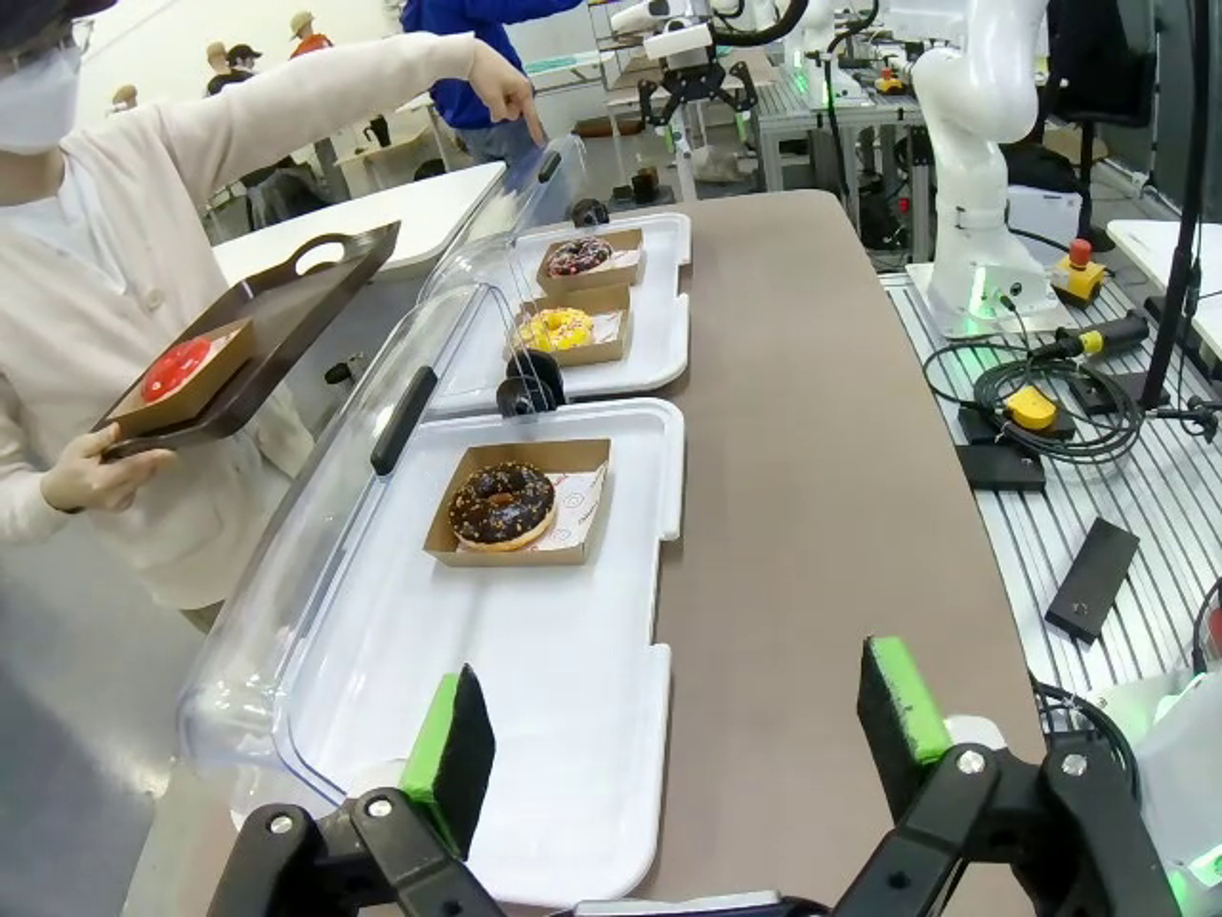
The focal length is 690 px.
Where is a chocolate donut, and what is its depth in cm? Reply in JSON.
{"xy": [503, 507], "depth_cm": 57.4}
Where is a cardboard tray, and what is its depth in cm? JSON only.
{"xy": [575, 457], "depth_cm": 62.4}
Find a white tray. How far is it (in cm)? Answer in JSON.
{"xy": [655, 362], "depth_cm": 72.9}
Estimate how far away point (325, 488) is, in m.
0.385
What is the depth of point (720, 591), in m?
0.506
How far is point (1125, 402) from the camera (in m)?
0.717
